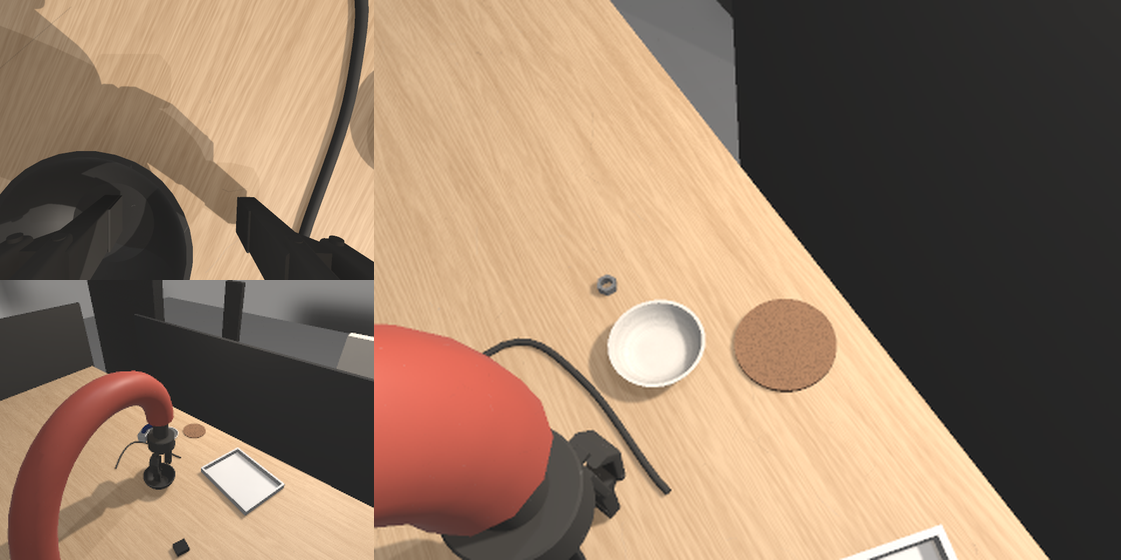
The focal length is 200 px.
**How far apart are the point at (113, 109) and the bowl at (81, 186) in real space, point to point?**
51 mm

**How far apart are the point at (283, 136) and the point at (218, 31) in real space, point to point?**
78 mm

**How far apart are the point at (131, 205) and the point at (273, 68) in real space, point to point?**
124 mm

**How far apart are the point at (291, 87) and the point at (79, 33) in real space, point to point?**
138 mm

